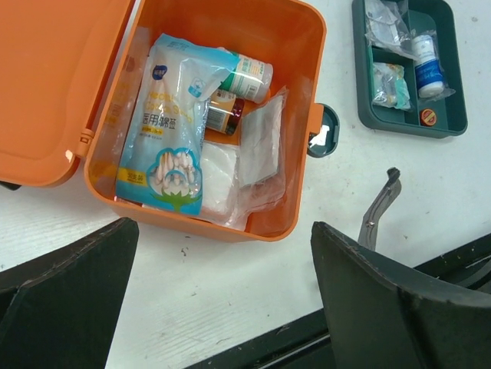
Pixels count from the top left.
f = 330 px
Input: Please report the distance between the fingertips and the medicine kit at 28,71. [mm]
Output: Roughly 223 mm
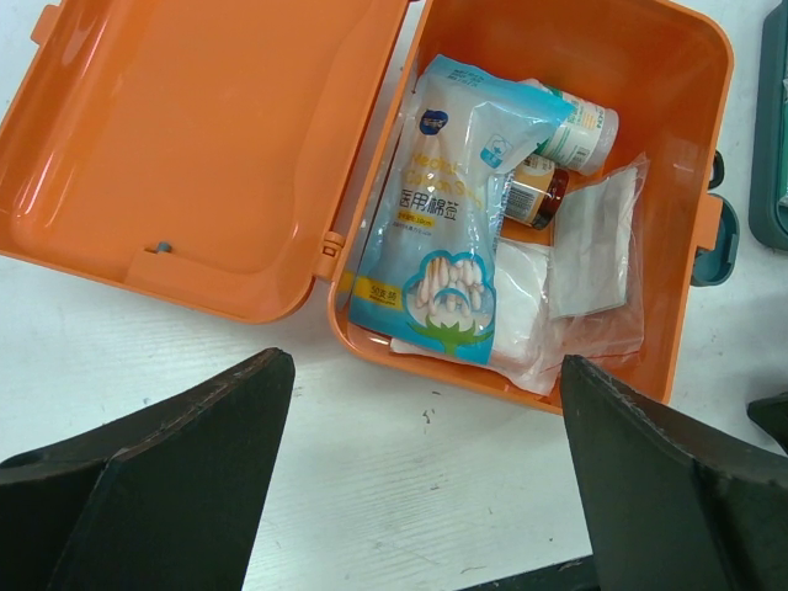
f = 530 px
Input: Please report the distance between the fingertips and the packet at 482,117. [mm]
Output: Roughly 189 mm
